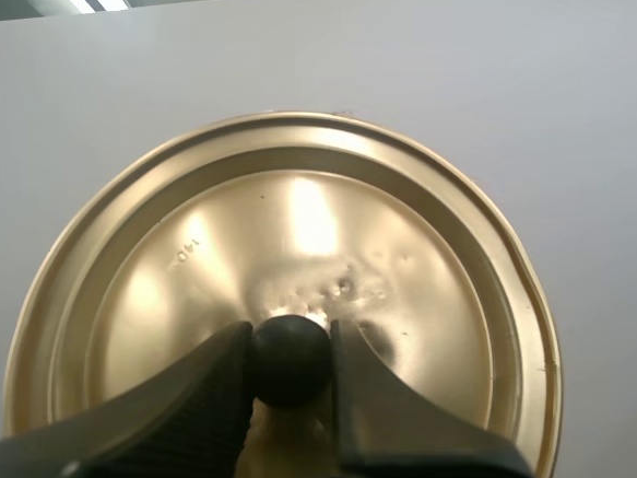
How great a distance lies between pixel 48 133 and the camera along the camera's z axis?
1.190 feet

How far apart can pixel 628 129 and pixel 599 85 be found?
0.051m

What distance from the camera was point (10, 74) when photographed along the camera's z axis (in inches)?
14.08

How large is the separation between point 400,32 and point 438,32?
0.114ft

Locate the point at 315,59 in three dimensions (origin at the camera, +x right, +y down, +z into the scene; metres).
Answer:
(-0.003, -0.156, 0.367)

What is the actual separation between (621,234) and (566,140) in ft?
0.353

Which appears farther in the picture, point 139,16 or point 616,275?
point 616,275

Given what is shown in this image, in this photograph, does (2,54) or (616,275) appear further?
(616,275)

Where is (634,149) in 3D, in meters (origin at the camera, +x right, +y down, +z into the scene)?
(0.301, -0.086, 0.387)

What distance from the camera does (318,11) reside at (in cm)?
36.4

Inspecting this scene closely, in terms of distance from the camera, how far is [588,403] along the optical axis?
1.345 ft

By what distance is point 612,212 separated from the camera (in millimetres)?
392

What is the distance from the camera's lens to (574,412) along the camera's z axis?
1.344 ft

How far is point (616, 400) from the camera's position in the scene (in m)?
0.411

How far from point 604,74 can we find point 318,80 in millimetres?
268

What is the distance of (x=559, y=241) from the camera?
0.393m
